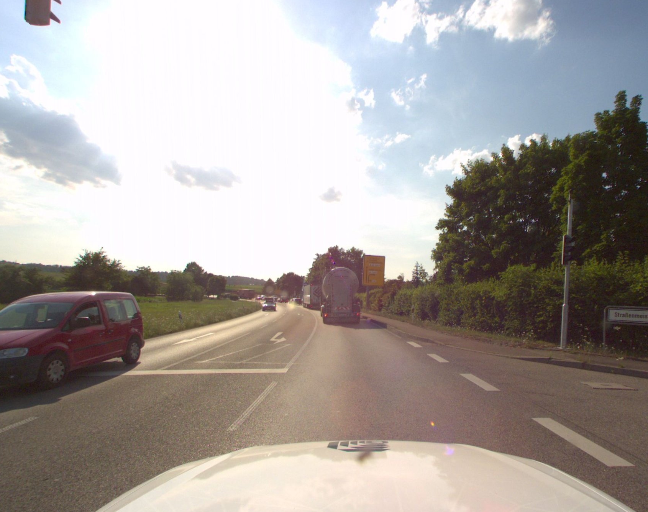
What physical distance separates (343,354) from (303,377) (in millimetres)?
3462

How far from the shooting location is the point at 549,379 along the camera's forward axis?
6.85m

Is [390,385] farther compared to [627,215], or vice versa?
[627,215]

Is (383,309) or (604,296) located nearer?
(604,296)

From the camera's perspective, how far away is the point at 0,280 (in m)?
50.9

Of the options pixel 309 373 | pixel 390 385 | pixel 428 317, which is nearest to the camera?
pixel 390 385

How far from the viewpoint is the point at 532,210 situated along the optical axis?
18248 millimetres

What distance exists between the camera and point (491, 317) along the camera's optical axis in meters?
14.0

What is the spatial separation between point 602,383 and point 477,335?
658cm

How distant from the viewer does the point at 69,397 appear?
20.8 feet

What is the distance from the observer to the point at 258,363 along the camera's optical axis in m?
9.32

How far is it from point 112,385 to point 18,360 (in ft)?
5.07

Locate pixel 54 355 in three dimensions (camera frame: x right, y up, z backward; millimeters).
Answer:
(-4994, -1863, -7188)

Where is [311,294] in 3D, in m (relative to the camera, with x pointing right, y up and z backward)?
(-1.80, -6.14, -57.76)

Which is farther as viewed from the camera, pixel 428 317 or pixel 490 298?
pixel 428 317

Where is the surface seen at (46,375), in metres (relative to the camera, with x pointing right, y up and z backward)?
(-5.14, -2.24, -7.17)

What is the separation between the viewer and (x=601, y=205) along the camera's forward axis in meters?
15.3

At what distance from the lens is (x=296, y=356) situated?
1035 centimetres

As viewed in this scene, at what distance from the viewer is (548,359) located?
8742 millimetres

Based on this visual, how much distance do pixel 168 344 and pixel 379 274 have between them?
31.5 m

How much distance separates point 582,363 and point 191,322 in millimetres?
20408

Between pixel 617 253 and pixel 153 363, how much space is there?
15551 millimetres

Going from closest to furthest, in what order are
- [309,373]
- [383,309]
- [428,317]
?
1. [309,373]
2. [428,317]
3. [383,309]
